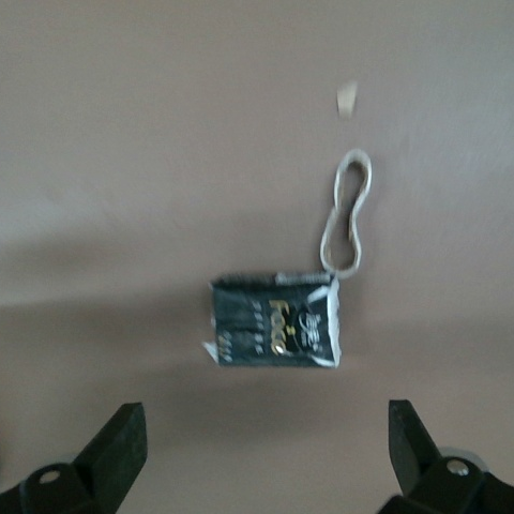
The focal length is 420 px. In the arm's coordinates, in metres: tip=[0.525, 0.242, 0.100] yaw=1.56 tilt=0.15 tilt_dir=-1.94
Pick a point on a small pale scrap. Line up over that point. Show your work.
Small pale scrap: at (348, 90)
Going straight down, the gripper lands at: (292, 357)
Error right in the image ≈ 0.032 m
Error up in the image ≈ 0.155 m
Image right, in the arm's axes = (cos(yaw), sin(yaw)) = (cos(1.56), sin(1.56)) = (0.011, 1.000)
Image up, in the arm's axes = (-sin(yaw), cos(yaw)) = (-1.000, 0.011)
Move = error right * image right + error up * image up = 0.032 * (0.011, 1.000) + 0.155 * (-1.000, 0.011) = (-0.155, 0.034) m
Goal = tip + move = (0.525, 0.242) + (-0.155, 0.034) = (0.370, 0.276) m
Distance to move = sqrt((-0.155)^2 + 0.034^2) = 0.159 m
Already lined up (within 0.02 m)? 0.159 >= 0.02, so no
